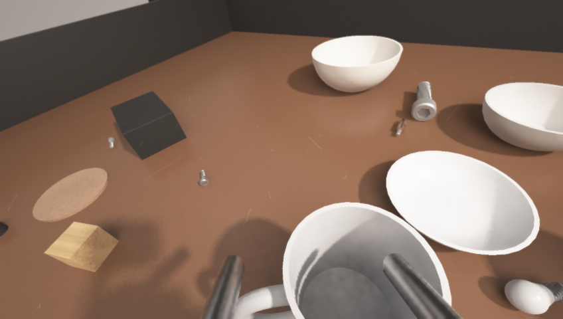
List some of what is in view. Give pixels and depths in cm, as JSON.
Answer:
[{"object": "bowl", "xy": [462, 203], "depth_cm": 22.4}, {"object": "mug", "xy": [345, 268], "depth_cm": 19.5}, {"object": "cube", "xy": [83, 246], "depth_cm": 21.5}, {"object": "bulb", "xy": [533, 295], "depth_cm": 15.1}, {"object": "bolt", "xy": [204, 180], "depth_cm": 28.7}, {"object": "plug", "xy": [401, 127], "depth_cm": 31.1}]

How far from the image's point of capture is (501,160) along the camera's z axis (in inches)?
10.27

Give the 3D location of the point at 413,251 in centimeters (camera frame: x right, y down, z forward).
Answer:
(7.1, 4.9, 11.8)

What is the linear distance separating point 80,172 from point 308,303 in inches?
15.30

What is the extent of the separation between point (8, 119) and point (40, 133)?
123mm

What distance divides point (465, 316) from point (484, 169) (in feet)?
0.470

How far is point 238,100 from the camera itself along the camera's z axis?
1.497ft

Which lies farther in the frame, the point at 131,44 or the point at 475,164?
the point at 131,44

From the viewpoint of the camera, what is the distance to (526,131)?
0.236 m

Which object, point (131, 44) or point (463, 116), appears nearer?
point (463, 116)

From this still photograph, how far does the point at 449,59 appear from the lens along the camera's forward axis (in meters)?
0.465

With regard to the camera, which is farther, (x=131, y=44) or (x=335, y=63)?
(x=131, y=44)

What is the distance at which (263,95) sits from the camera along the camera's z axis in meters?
0.458

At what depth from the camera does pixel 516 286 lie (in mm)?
159

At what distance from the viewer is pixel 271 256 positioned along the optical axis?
215mm

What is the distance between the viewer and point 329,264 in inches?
7.42

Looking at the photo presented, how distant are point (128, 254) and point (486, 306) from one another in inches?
12.95

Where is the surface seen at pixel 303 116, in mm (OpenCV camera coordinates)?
(39, -75, 382)
